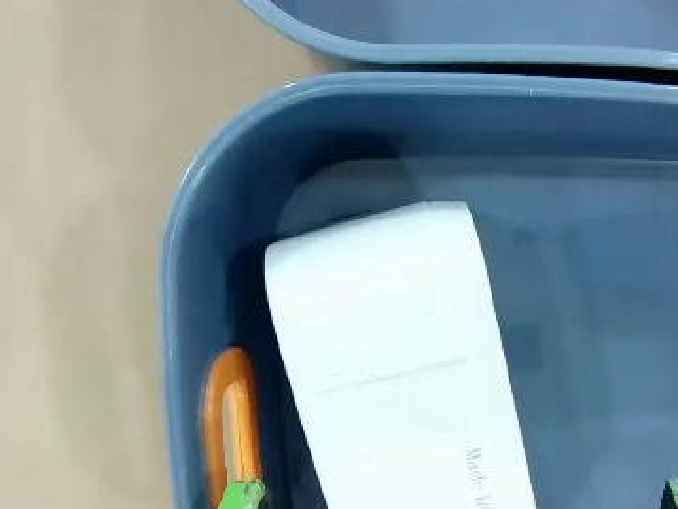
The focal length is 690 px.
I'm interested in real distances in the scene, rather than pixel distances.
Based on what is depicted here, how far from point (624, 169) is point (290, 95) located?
0.131m

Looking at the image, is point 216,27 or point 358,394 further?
point 216,27

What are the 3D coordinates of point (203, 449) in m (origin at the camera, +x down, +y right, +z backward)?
(0.042, -0.030, -0.145)

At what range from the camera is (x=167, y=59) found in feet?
0.729

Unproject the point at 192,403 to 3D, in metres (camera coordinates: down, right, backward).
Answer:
(0.031, -0.031, -0.141)

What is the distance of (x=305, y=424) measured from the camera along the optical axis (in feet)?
0.469

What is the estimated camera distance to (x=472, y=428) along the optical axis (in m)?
0.139

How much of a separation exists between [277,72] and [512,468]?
0.475 ft

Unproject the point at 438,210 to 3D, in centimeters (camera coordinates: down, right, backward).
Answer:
(-0.9, 2.0, -14.2)

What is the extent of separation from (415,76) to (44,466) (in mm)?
199

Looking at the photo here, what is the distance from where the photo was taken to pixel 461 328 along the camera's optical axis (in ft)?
0.451

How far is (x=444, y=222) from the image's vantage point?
5.49 inches

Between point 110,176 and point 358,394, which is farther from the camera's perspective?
point 110,176

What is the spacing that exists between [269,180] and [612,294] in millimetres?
119

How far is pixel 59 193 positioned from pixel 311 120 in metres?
0.122

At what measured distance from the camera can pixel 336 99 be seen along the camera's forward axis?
0.438ft

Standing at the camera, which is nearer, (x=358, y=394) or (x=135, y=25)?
(x=358, y=394)

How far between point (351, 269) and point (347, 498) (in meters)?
0.050

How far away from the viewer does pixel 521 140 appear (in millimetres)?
181

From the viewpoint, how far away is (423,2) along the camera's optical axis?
0.695 feet

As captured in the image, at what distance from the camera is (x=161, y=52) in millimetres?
222
